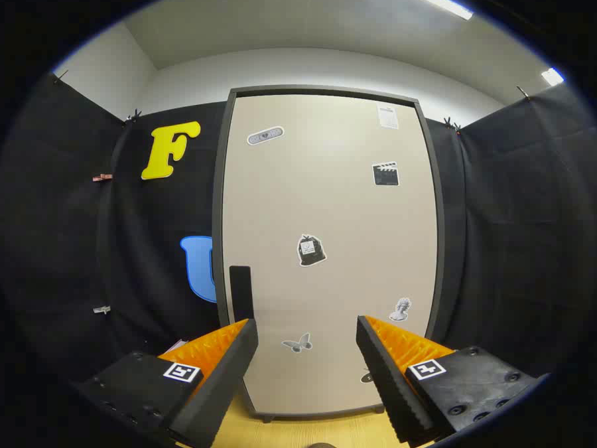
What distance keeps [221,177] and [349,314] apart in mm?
307

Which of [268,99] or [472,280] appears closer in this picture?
[268,99]

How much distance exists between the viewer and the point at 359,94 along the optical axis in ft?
1.07

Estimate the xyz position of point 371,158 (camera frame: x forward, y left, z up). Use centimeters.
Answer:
(31.3, -11.3, 11.7)

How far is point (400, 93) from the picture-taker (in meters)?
0.98

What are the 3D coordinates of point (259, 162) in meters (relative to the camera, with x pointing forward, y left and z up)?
(0.313, 0.060, 0.107)

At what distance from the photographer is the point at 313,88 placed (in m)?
0.32

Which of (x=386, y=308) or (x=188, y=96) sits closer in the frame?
(x=386, y=308)

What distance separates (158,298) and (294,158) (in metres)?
0.81

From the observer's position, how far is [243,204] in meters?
0.31

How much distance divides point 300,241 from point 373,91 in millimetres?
355

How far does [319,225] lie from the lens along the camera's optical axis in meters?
0.30

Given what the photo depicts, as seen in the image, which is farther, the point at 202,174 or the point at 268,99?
the point at 202,174

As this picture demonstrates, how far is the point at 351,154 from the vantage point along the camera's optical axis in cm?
31.3

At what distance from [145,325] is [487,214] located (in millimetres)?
1653

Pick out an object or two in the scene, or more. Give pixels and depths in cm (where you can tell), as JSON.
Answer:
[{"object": "shoe cabinet", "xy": [328, 246], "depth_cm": 30.2}, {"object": "dark vertical handle", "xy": [241, 291], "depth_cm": 29.6}, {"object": "light wooden floor", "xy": [288, 435]}]

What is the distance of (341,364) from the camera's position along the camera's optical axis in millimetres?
290

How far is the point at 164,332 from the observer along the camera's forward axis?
0.68 meters
